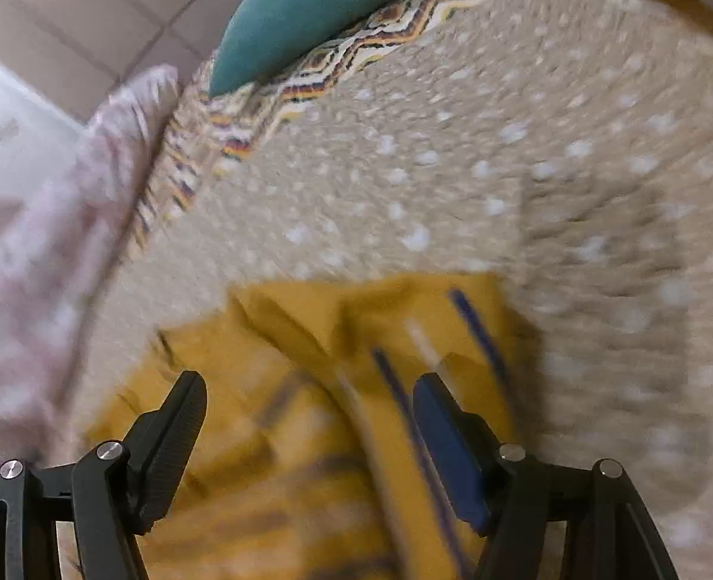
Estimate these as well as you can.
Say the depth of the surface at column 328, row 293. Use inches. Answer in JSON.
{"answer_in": 8.0}

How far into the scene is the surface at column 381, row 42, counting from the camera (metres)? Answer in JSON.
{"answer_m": 0.371}

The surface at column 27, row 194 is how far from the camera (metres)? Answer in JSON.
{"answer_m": 1.248}

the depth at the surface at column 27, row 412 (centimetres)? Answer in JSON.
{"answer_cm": 41.1}

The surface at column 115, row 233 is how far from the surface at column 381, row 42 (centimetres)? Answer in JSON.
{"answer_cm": 58.9}

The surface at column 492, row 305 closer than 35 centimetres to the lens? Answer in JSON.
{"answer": true}

